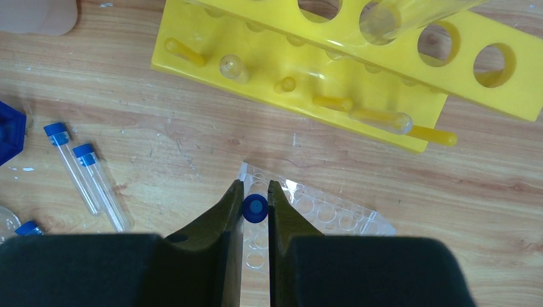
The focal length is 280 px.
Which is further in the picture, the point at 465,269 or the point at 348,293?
the point at 465,269

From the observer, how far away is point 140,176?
237mm

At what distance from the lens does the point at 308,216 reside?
0.249m

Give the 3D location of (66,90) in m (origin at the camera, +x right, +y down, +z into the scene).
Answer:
(-0.163, -0.050, 0.220)

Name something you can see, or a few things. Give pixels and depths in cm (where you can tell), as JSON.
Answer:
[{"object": "table", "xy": [192, 147], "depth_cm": 23.4}, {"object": "clear rack", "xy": [320, 214]}, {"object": "blue-capped tube", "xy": [256, 209], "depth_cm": 13.3}]

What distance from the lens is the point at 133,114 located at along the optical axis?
0.226 m

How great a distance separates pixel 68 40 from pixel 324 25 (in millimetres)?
202

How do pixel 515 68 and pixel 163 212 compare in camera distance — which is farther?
pixel 163 212

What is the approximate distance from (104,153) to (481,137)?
32.8 cm

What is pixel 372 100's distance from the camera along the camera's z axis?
0.220 m

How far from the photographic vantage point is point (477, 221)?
0.845 feet

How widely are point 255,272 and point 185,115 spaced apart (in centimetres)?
15.8

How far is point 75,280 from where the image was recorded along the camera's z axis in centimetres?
3.1

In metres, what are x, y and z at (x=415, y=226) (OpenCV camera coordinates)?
(0.138, 0.070, 0.256)

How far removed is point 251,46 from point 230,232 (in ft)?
0.531

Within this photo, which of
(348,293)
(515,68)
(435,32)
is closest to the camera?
(348,293)

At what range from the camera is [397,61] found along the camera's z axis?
5.43 inches

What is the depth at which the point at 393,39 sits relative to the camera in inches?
5.29
